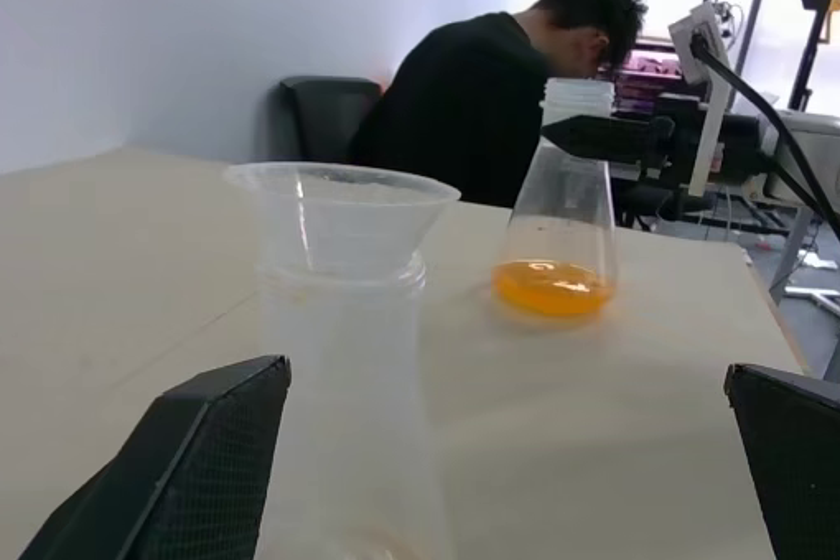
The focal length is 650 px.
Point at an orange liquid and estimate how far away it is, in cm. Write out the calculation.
Pixel: (550, 289)
Edges: (494, 288), (611, 288)
Span in pixels = 611 - 494 = 117 px
Physical span: about 7.9 cm
Depth = focal length * physical span / span in pixels = 650 * 7.9 / 117 = 43.9 cm
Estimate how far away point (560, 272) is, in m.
0.428
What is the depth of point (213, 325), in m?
0.404
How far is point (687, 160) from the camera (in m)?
0.358
